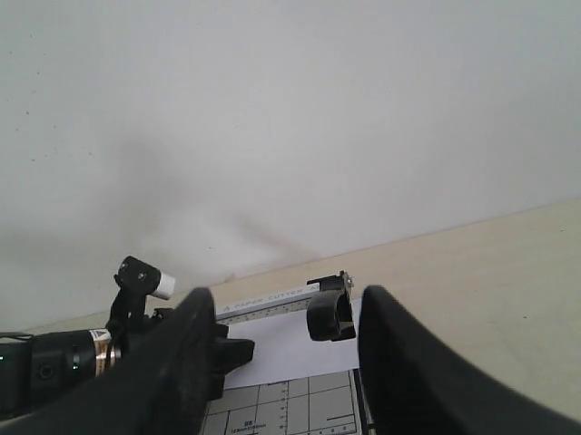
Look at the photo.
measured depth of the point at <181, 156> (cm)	64
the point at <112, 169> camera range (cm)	65
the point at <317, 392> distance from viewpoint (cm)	42
